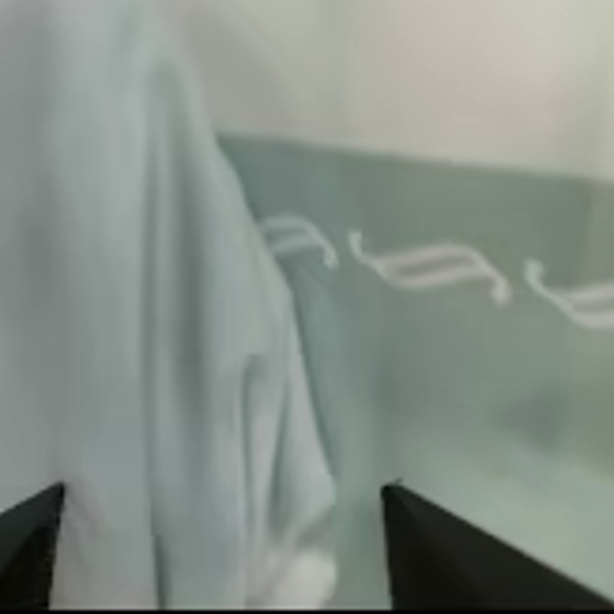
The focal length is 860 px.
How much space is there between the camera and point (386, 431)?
0.592 ft

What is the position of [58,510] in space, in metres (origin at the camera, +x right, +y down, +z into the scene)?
(-0.053, 0.044, 0.180)

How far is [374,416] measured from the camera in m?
0.181

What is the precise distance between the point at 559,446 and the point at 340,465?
4.8cm

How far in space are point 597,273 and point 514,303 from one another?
0.015 m

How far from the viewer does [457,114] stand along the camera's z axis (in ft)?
0.505

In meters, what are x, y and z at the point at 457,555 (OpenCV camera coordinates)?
(0.027, 0.045, 0.158)

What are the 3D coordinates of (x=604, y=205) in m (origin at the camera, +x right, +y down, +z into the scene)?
(0.048, -0.016, 0.148)

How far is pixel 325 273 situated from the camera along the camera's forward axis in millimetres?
177

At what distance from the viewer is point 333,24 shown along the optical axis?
16.2 centimetres

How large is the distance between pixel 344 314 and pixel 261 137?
4.0cm

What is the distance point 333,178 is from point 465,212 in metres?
0.027

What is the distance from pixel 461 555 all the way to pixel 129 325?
8.8 cm

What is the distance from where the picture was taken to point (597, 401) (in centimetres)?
15.6

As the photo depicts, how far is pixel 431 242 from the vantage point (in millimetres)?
164

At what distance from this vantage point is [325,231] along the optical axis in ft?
0.573

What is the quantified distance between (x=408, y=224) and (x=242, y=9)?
53 millimetres

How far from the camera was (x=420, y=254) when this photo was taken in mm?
166
